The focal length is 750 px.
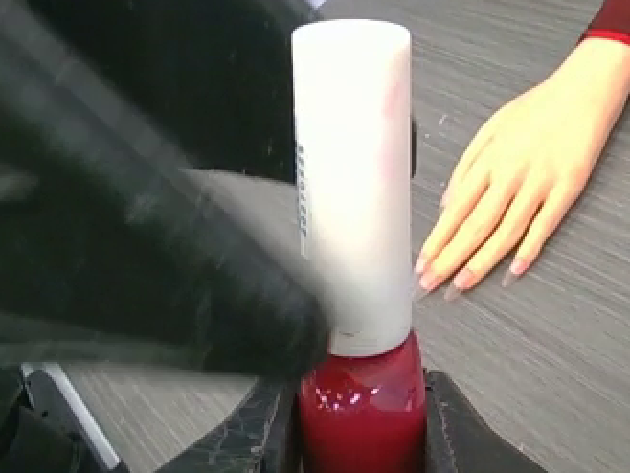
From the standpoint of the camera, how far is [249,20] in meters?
0.120

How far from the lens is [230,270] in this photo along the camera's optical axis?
0.271 ft

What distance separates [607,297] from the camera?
0.407 meters

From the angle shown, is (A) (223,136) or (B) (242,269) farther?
(A) (223,136)

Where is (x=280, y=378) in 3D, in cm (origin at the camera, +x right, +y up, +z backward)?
(-0.4, -1.7, -9.0)

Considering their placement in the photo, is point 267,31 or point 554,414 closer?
point 267,31

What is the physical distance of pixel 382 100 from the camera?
9.1 cm

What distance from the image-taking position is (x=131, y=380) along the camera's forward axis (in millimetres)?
543

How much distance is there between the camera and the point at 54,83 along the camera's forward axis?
0.259 ft

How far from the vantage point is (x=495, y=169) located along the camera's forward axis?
466mm

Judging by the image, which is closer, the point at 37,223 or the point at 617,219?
the point at 37,223

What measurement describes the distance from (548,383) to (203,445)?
32.7cm

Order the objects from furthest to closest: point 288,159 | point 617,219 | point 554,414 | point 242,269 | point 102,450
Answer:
point 102,450 > point 617,219 > point 554,414 > point 288,159 > point 242,269

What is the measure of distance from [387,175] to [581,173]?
0.387 metres

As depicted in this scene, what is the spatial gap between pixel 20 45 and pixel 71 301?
2.9cm

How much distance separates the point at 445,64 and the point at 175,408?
33.8cm

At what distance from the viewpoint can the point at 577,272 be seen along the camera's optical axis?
42.8 centimetres

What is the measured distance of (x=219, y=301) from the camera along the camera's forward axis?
0.276ft

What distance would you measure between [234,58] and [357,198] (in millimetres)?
41

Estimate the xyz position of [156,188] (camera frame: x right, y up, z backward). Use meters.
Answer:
(-0.016, 0.005, -0.081)

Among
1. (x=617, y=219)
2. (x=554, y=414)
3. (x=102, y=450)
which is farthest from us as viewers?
(x=102, y=450)

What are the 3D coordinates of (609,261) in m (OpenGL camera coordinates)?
(0.171, -0.014, -0.422)

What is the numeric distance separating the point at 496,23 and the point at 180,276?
57.9 cm
